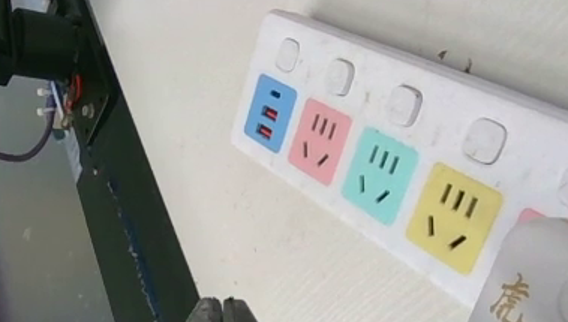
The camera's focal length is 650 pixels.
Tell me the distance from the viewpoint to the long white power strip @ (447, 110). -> approx. 25.7cm
